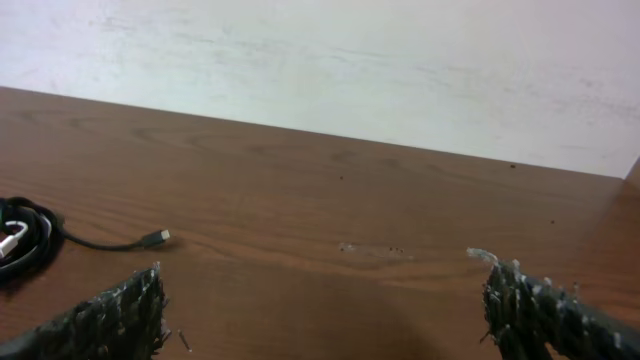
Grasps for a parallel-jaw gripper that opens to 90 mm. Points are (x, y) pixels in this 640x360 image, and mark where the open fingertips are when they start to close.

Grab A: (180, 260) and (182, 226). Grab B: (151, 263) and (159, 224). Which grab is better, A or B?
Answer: B

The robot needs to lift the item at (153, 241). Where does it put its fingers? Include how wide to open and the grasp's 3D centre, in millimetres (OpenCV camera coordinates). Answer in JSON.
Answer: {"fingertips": [[148, 261], [164, 226]], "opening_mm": 51, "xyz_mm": [-160, 64, 321]}

